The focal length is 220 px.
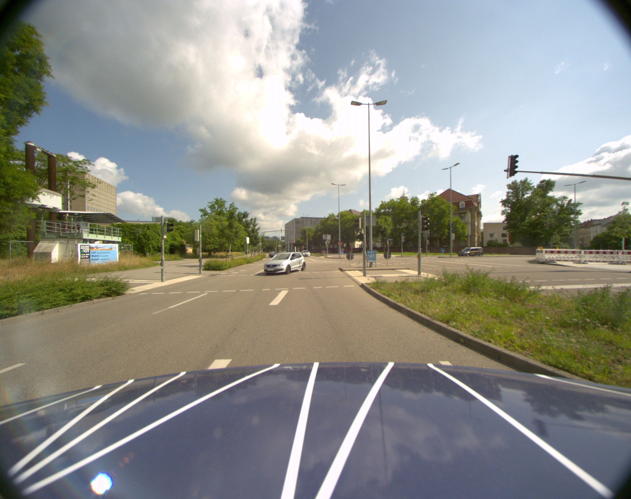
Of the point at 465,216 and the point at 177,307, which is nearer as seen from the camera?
the point at 177,307

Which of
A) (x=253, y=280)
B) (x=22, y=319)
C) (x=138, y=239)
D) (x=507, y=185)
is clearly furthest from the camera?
(x=507, y=185)

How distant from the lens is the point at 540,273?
12.2 m

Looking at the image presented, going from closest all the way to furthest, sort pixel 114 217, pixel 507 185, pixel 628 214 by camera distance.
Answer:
pixel 628 214
pixel 114 217
pixel 507 185

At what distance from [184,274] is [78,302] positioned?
30.6 feet

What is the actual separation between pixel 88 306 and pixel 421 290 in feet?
35.0

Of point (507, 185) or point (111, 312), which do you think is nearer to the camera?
point (111, 312)

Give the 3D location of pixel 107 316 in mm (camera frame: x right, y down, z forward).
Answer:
(-5862, 1796, 6203)

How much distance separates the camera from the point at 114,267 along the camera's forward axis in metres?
16.1

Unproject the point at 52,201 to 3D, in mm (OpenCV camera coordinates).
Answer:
(-25015, -4809, 20990)

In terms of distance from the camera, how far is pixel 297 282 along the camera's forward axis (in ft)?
37.7

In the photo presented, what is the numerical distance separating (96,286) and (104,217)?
64580 mm

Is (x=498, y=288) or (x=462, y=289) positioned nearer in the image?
(x=498, y=288)

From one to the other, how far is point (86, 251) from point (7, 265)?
178 inches

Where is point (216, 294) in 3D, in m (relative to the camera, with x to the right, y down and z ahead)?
(-4.03, 1.71, 8.90)

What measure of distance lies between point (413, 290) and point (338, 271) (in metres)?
8.63

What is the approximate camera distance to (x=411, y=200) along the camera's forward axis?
72624mm

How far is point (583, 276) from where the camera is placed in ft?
35.4

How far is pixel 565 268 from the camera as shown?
15.0 metres

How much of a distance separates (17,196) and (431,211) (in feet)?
243

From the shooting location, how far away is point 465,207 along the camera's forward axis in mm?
75005

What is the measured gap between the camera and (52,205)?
21.0 m

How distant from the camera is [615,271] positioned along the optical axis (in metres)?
13.3
